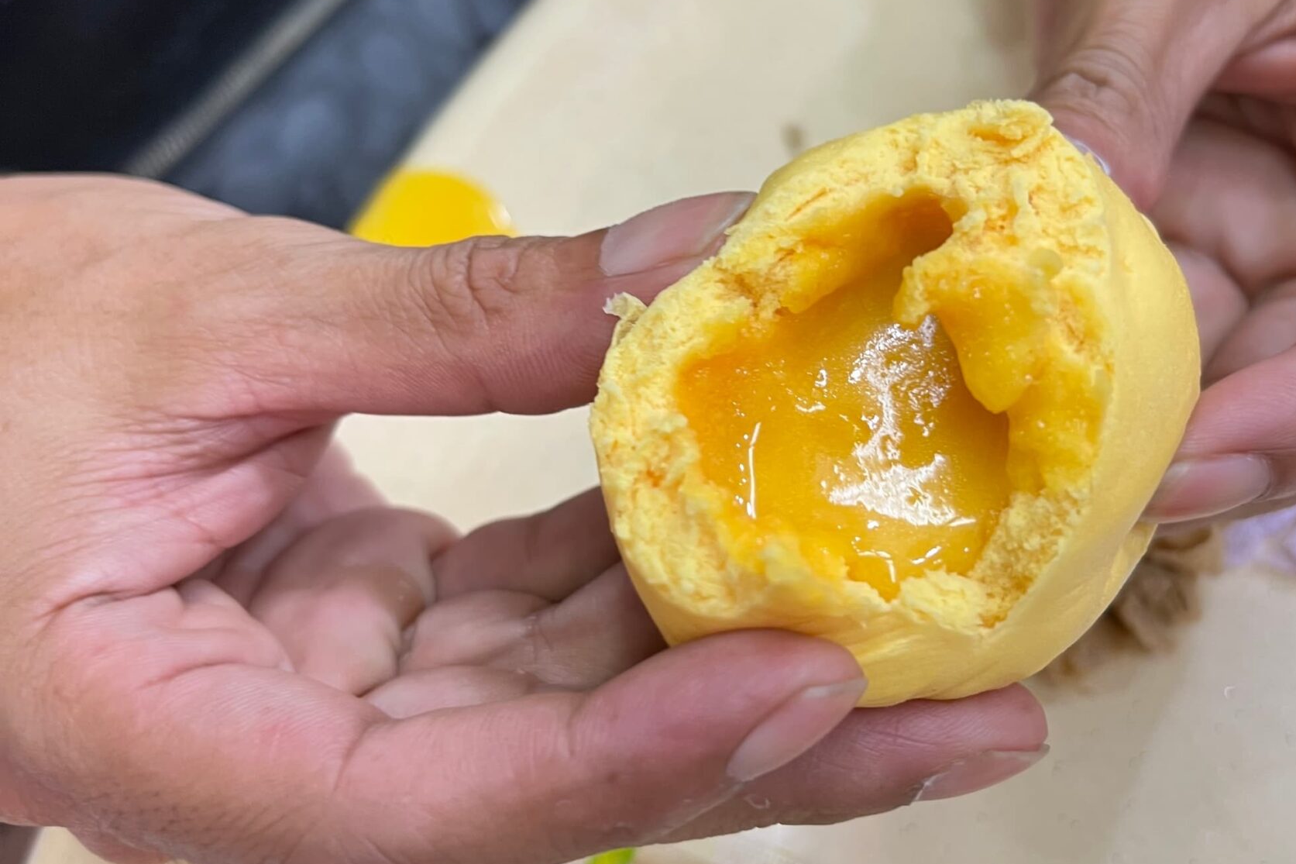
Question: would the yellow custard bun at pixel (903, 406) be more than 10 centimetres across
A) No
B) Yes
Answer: A

